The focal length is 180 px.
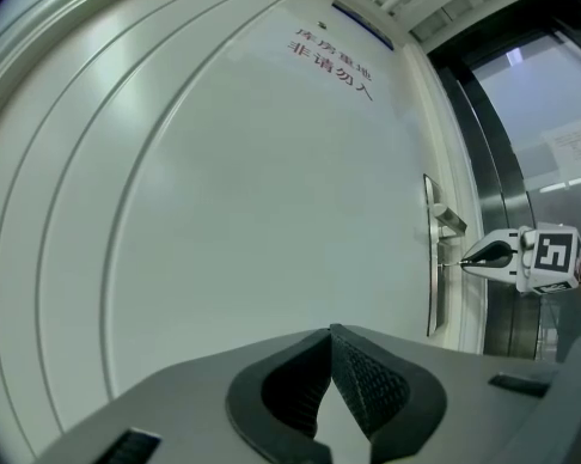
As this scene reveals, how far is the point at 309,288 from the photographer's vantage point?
0.18 m

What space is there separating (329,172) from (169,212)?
0.17 metres

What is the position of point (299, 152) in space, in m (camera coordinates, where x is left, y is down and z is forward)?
(-0.008, -0.093, 0.202)

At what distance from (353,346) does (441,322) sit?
0.34 meters

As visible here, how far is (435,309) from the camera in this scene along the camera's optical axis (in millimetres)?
249

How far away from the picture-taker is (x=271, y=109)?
0.651 ft

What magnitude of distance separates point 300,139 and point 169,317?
22.2 centimetres

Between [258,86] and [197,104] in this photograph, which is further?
[258,86]

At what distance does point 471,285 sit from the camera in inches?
10.35

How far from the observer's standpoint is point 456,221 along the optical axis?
8.32 inches

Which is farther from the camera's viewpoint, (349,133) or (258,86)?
(349,133)

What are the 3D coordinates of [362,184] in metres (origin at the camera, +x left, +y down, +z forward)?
(-0.098, -0.067, 0.233)

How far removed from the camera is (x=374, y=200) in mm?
237

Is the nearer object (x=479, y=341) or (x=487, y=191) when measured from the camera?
(x=479, y=341)

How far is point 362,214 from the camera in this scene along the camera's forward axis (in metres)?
0.22

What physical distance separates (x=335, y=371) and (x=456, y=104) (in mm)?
1184

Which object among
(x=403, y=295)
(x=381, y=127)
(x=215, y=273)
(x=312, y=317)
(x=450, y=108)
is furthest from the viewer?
(x=450, y=108)

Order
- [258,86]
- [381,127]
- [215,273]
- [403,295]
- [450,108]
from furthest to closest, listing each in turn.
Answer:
[450,108] → [381,127] → [403,295] → [258,86] → [215,273]

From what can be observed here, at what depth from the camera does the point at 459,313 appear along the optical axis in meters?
0.25

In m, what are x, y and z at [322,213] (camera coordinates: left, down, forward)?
(-0.035, -0.021, 0.199)

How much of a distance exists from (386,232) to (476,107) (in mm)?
1053

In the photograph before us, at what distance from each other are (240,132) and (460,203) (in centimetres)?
47.7

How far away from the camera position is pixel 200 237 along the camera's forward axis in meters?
0.15
